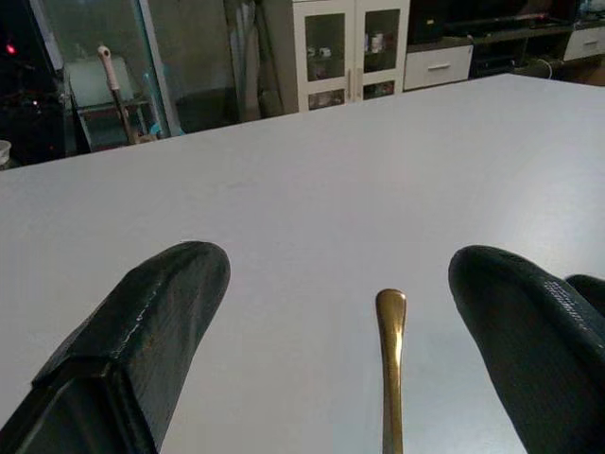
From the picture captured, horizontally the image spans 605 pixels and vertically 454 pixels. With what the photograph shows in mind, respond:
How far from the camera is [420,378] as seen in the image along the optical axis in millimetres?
195

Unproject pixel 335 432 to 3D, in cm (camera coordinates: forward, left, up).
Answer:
(17.3, -1.4, -9.3)

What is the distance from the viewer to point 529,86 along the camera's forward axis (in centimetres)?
78.5

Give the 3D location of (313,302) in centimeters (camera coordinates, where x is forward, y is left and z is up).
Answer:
(24.7, -0.5, -4.8)

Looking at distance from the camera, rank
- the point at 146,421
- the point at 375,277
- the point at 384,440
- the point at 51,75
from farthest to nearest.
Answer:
the point at 51,75
the point at 375,277
the point at 384,440
the point at 146,421

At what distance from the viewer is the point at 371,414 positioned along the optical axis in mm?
180

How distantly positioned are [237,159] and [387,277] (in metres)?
0.271

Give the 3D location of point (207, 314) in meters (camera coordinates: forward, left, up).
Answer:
(0.097, 0.025, -0.022)

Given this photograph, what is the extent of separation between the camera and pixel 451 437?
16.9 cm

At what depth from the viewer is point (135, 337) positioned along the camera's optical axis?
2.43 inches

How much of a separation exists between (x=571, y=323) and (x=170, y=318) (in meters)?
0.071

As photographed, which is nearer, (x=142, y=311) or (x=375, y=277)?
(x=142, y=311)

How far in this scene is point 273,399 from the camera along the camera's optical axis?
0.189 metres

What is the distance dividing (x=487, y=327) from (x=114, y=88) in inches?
40.26

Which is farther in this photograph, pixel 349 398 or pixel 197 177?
pixel 197 177

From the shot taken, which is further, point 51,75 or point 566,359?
point 51,75

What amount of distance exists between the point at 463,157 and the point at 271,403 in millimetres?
361

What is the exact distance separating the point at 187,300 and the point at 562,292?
74mm

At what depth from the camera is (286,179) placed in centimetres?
41.2

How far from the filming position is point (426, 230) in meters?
0.312

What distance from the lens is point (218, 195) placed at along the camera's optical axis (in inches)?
15.20

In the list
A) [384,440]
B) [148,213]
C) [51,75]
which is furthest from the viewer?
[51,75]

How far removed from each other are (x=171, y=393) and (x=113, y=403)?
0.016 m
